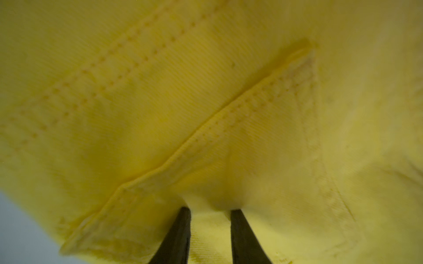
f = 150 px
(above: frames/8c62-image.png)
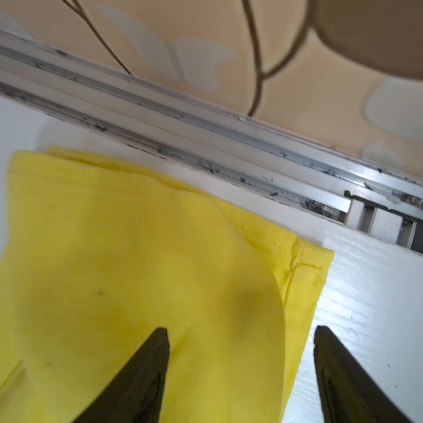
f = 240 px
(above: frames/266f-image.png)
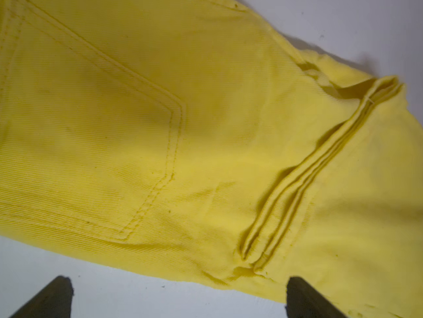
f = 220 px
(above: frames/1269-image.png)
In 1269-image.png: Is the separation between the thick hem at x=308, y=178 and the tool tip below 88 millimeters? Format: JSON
{"value": false}

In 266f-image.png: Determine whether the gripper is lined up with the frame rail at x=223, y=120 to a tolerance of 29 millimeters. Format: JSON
{"value": false}

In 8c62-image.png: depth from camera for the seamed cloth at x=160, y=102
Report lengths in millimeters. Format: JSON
{"value_mm": 70}

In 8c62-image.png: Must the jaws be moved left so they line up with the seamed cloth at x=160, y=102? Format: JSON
{"value": true}

